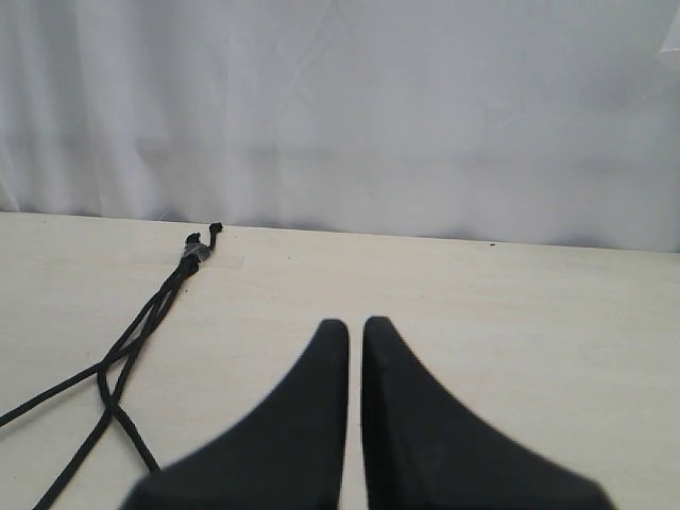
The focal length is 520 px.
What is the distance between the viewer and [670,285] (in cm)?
63.3

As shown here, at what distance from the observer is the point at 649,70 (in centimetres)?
60.9

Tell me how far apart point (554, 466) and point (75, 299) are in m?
0.595

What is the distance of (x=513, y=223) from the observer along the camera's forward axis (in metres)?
0.721

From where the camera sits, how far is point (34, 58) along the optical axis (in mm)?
678

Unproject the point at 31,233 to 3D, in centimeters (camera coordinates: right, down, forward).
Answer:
(-41.9, -0.3, 72.0)

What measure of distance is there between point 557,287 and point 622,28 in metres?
0.300

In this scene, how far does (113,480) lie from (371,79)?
0.501 m

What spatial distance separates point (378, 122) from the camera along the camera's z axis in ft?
2.210

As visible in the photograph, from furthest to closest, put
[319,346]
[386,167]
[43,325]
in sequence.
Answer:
[386,167]
[43,325]
[319,346]

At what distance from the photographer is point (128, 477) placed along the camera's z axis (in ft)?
1.185

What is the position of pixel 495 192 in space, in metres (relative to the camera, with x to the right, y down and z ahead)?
(0.209, -0.057, 0.702)

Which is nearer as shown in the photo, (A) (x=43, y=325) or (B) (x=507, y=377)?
(B) (x=507, y=377)

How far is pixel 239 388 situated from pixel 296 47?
1.346 ft

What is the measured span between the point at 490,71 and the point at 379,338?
1.948 ft

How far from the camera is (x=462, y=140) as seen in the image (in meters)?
0.672

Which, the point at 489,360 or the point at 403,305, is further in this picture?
the point at 403,305

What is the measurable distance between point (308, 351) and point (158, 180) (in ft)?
2.309

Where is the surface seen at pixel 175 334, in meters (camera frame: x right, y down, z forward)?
(-0.160, 0.097, 0.515)

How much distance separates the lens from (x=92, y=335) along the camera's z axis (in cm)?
50.9

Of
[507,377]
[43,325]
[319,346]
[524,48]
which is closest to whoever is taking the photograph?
[319,346]

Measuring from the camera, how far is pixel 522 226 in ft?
2.370

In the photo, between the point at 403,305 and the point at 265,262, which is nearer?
the point at 403,305
